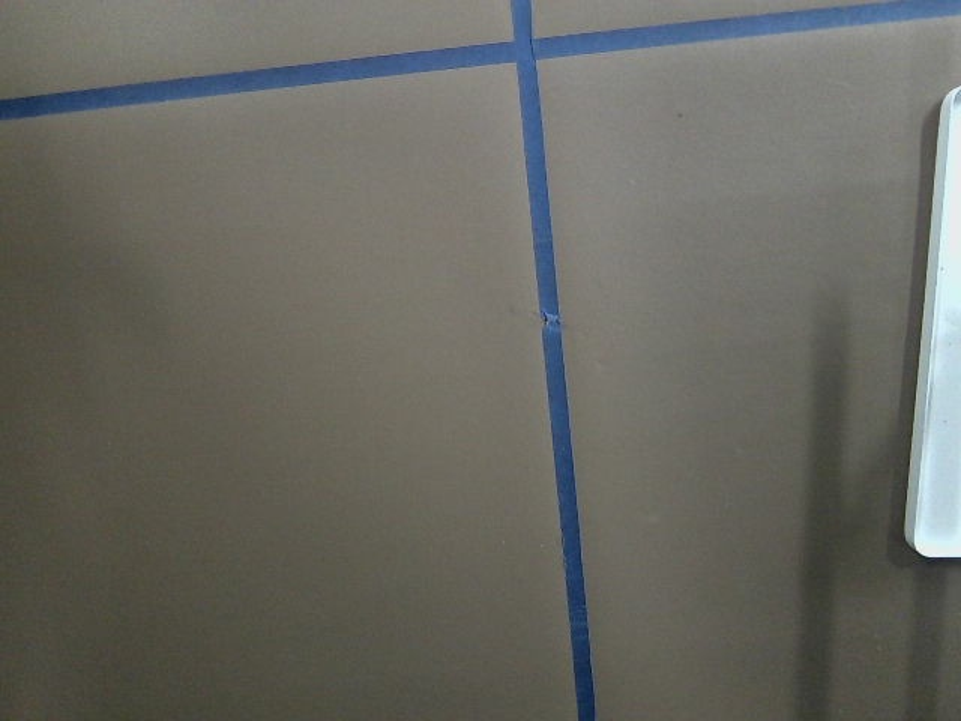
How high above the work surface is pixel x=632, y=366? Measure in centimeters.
It's 0.0 cm up.

